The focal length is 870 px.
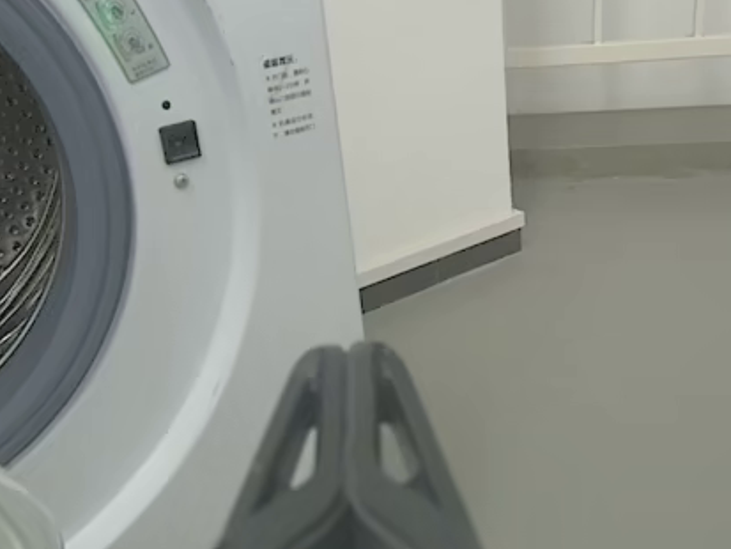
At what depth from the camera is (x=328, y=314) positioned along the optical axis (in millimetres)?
570

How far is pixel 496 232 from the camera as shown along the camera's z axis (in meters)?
1.423

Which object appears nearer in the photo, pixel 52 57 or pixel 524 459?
pixel 52 57

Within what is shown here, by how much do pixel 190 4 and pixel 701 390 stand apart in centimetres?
80.1

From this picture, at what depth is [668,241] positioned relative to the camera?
1.401m

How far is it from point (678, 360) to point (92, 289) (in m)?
0.820

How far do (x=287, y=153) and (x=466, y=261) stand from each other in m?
0.929

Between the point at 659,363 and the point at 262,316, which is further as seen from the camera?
the point at 659,363

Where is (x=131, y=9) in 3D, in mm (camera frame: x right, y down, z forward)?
(-124, -140, 469)

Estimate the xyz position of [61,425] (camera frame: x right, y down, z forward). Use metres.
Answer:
(-0.181, 0.090, 0.516)

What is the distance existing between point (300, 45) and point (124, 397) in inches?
9.27

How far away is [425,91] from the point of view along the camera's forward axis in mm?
1291

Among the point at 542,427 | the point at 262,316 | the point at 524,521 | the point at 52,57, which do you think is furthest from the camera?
the point at 542,427

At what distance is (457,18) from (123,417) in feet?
3.034

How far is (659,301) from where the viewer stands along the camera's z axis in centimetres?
123.8

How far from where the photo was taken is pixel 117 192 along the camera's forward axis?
0.498 meters

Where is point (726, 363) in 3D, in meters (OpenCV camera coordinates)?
(0.454, 0.113, 1.080)

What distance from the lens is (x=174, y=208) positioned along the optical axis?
20.26 inches

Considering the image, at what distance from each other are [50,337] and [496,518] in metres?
0.526

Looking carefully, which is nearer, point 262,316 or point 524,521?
point 262,316

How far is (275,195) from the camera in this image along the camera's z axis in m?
0.529

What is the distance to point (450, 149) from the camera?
1350 mm

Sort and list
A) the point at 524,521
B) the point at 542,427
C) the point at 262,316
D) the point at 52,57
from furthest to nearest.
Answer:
the point at 542,427 > the point at 524,521 > the point at 262,316 > the point at 52,57
